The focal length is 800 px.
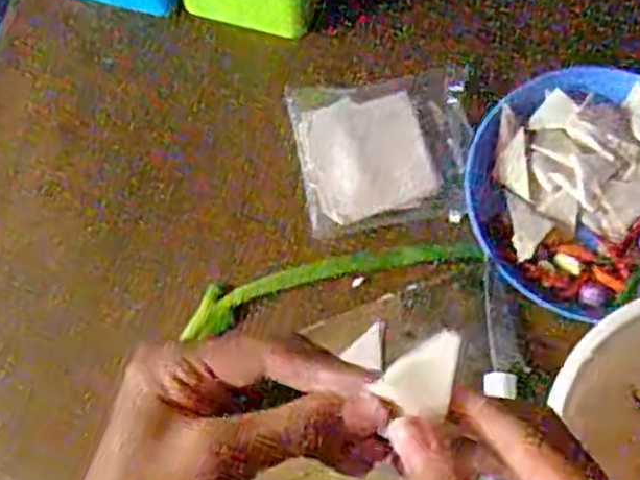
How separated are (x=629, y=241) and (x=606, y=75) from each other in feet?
0.490

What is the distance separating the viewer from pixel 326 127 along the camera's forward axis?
0.694 metres

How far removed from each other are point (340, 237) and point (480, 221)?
0.117 m

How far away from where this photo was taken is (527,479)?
25.2 cm

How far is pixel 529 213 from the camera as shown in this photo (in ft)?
2.147

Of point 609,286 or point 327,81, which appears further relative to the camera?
point 327,81

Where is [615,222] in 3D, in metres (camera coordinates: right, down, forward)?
(0.246, -0.014, 0.652)

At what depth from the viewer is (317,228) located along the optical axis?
2.188ft

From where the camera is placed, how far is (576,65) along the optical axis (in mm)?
689

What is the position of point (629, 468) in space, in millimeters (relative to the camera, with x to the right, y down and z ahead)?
(232, 171, 588)

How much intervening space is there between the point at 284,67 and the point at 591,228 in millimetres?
296

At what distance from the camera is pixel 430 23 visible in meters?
0.697

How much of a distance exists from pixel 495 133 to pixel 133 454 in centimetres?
48.1

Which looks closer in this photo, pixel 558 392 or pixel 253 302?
pixel 558 392

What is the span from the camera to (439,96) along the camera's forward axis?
69.9 centimetres

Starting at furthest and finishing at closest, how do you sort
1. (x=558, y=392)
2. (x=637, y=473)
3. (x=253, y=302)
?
(x=253, y=302), (x=637, y=473), (x=558, y=392)

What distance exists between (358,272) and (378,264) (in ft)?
0.059

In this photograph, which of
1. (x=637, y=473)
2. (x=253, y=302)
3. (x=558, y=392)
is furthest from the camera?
(x=253, y=302)

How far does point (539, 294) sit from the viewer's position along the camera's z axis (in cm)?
63.2

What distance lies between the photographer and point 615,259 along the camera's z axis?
64.0cm

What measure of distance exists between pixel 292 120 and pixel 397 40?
0.385 ft

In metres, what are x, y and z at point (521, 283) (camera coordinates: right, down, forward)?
(0.162, 0.035, 0.632)

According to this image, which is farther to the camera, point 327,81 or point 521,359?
point 327,81
